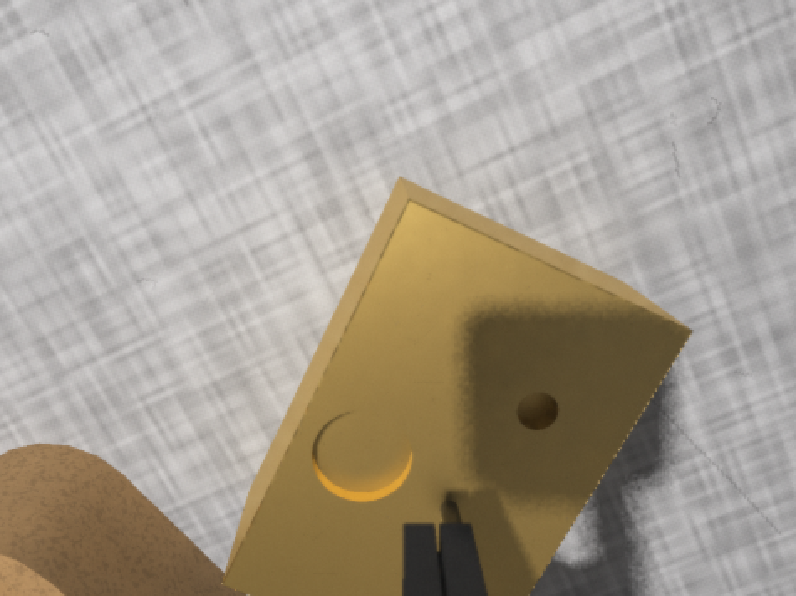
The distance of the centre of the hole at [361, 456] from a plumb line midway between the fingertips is 0.6 in.
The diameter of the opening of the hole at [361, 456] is 1.0 in.
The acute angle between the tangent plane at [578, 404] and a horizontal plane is 0°.
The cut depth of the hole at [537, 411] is 0.3 in.
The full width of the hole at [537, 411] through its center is 0.4 in.
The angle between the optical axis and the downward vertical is 16°.
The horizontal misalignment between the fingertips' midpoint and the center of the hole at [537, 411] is 1.2 in.
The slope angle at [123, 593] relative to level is 90°.
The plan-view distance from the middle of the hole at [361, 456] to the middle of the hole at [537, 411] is 1.8 in.
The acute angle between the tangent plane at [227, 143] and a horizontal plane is 0°.
